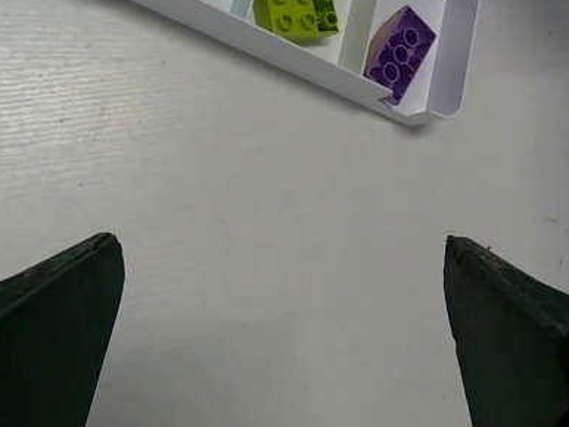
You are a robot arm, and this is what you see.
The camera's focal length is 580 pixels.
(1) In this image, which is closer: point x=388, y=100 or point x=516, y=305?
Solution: point x=516, y=305
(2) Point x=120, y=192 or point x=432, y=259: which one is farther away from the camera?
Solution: point x=432, y=259
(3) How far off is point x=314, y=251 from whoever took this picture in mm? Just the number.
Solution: 370
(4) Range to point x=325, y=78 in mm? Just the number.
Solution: 358
